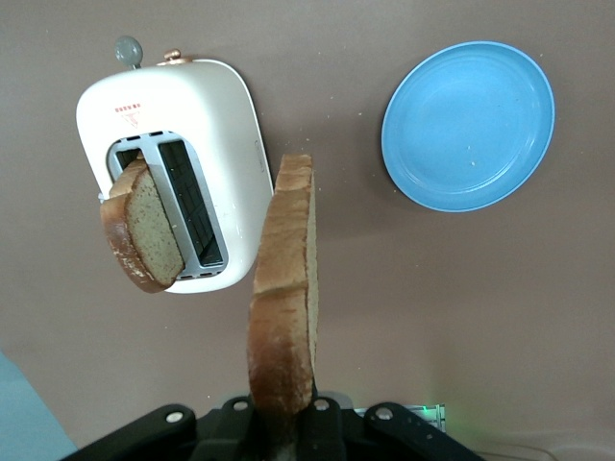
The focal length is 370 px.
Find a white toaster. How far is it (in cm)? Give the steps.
Position in the image: (184, 112)
Edges: (149, 67), (219, 289)
Span in pixels = sqrt((219 - 149)^2 + (289 - 67)^2) = 233 px
Real span: about 21.7 cm
Distance from the camera = focal length * real span / span in pixels = 370 * 21.7 / 233 = 34.5 cm
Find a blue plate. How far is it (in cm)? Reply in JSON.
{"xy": [471, 115], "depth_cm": 44.2}
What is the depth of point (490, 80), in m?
0.42
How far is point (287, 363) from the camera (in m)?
0.10
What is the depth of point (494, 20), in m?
0.41
